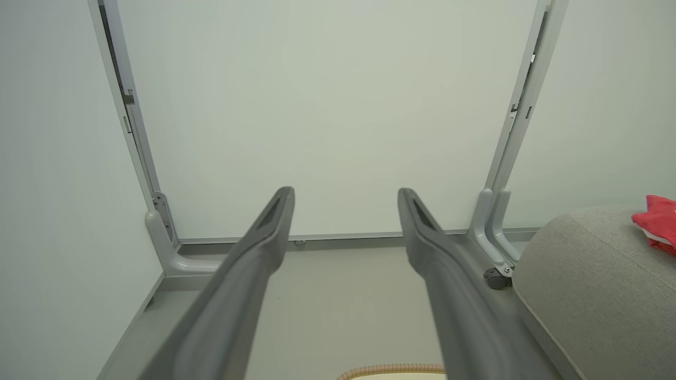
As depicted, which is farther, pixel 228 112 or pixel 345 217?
pixel 345 217

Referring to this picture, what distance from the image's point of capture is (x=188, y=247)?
78.2 cm

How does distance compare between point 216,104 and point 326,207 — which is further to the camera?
point 326,207

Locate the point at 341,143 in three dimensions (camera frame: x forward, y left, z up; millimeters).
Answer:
(685, -10, 104)

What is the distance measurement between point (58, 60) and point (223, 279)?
0.509 m

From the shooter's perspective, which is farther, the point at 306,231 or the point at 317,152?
the point at 306,231

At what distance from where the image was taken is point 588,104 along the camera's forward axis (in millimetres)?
718

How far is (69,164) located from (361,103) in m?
0.566

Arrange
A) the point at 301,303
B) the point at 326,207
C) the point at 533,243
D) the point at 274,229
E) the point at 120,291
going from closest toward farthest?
the point at 274,229
the point at 120,291
the point at 533,243
the point at 301,303
the point at 326,207

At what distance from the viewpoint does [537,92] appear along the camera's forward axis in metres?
0.687

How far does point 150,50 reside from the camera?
1.758ft

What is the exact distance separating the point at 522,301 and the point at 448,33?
0.641 meters

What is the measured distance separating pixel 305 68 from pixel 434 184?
1.597 feet

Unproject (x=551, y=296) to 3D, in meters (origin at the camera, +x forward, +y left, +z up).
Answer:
(0.499, -0.424, -0.228)

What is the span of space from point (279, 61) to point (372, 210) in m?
0.480

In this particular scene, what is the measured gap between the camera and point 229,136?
0.640 m

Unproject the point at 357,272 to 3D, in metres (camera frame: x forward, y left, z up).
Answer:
(0.774, -0.057, -0.267)

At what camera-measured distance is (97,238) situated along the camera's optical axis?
1.407 feet

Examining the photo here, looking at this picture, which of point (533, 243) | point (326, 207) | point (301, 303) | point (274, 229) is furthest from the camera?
point (326, 207)

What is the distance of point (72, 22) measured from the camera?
0.362m

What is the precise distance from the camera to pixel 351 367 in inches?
21.15

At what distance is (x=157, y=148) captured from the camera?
2.062 feet

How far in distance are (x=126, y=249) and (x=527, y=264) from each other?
2.794 ft
